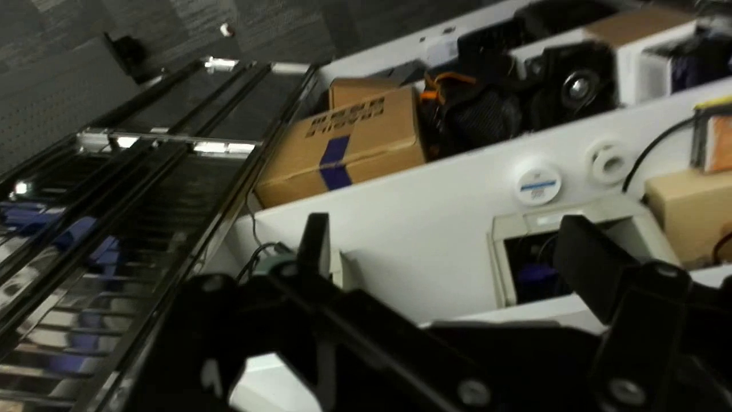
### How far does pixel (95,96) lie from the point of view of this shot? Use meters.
Roughly 1.364 m.

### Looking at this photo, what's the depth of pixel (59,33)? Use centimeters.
Roughly 159.1 cm.

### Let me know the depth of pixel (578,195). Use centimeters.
Roughly 67.8 cm.

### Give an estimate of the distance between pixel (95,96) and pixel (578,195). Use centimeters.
Roughly 144.4 cm.

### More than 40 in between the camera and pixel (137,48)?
Yes.

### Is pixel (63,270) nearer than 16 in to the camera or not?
No.

